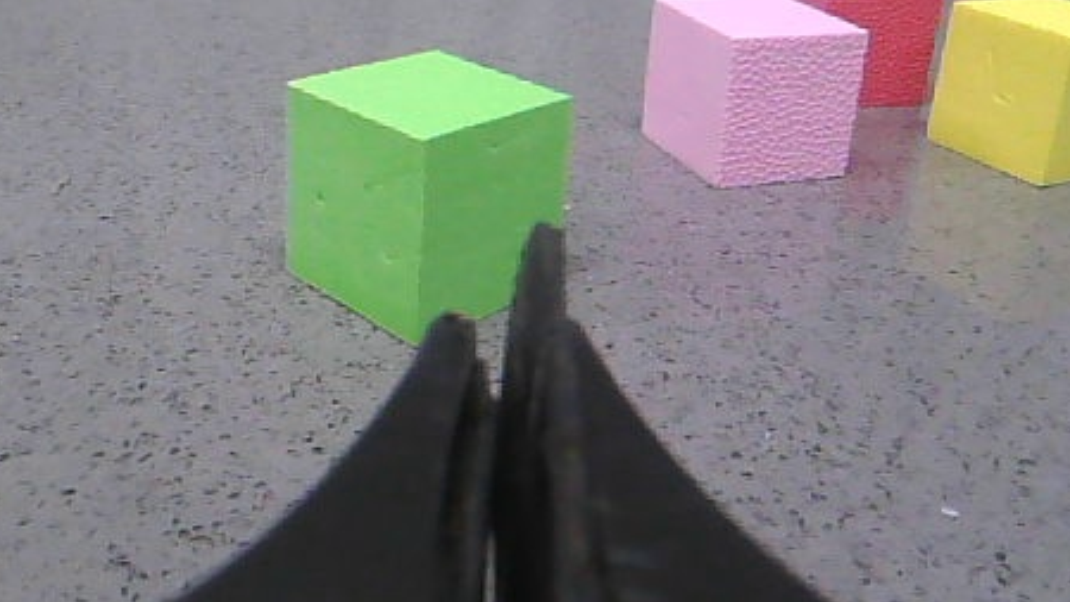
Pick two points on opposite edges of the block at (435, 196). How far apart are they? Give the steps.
Real size ≈ 8.1 cm
Edges: (288, 196), (564, 196)
Size in the image = 564 - 288 = 276 px
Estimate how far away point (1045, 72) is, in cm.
45.8
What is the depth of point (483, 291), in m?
0.335
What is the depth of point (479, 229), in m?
0.325
